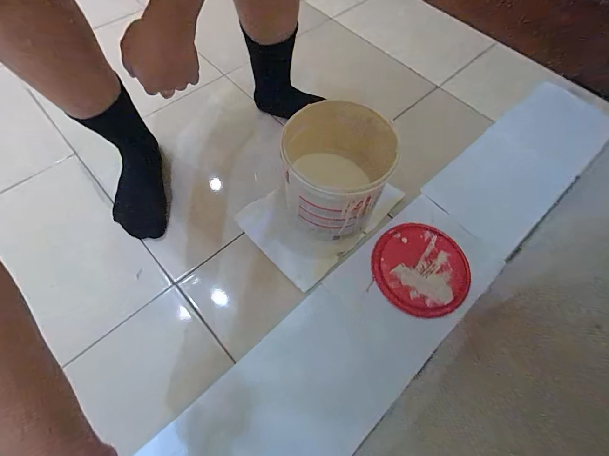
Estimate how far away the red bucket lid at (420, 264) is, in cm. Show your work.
Edges: (370, 270), (470, 270)
Actual span ≈ 18.4 cm
Span in the image = 470 - 370 = 100 px
Focal length ≈ 300 px
Distance = focal length * actual span / span in the image = 300 * 18.4 / 100 = 55.2 cm
